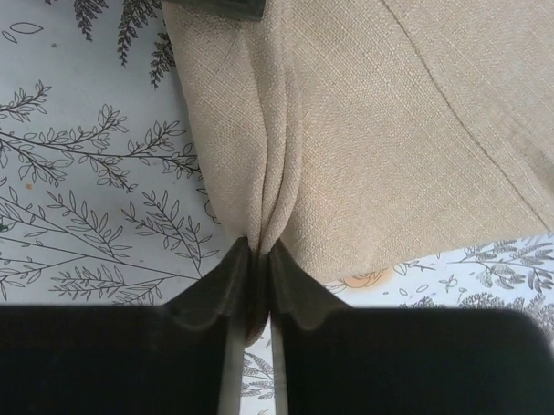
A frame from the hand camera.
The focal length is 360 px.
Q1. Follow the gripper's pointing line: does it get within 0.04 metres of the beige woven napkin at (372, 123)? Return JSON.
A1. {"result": false}

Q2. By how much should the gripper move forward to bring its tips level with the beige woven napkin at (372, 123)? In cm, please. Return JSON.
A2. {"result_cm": 3.8}

